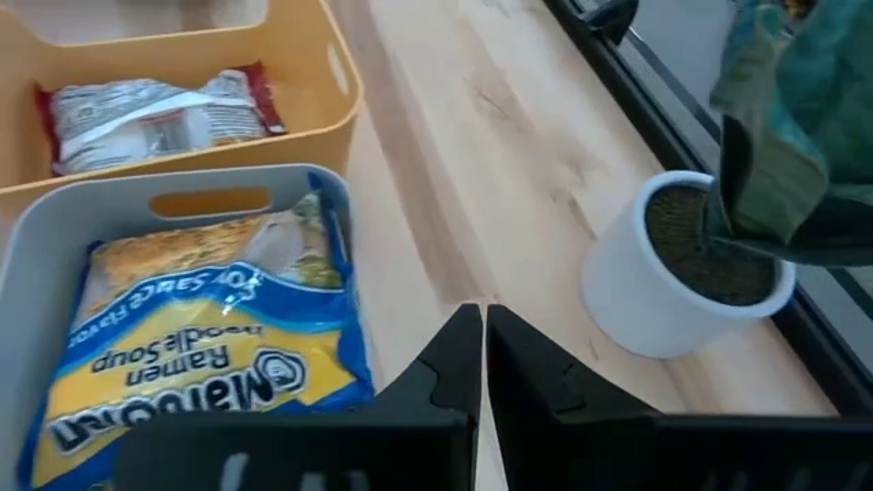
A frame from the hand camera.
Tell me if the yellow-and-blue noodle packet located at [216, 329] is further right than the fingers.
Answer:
no
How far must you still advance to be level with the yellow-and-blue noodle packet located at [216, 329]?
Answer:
I'd say 2.0 in.
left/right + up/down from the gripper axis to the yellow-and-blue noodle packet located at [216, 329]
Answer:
Go 3.8 in left and 1.3 in down.
